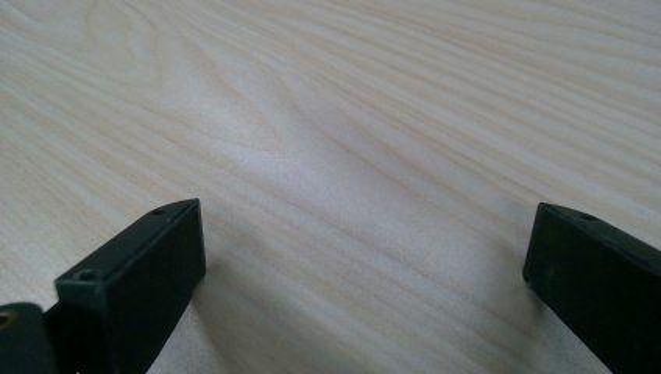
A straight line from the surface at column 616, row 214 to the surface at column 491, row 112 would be 5 cm long.
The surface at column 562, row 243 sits 7 cm from the camera.
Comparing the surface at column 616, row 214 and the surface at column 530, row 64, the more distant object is the surface at column 530, row 64.
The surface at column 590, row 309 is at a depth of 7 cm.
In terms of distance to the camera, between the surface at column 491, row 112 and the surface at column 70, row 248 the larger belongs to the surface at column 491, row 112.
